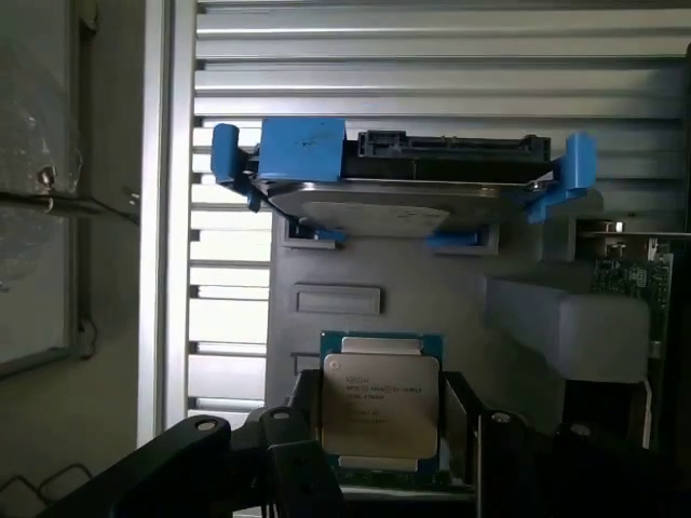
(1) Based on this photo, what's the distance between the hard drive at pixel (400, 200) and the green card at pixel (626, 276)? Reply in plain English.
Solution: Roughly 14.9cm in a straight line.
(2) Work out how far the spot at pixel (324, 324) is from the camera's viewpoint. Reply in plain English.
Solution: 28.0cm or so.
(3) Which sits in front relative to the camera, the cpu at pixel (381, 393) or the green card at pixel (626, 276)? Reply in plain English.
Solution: Closer: the cpu
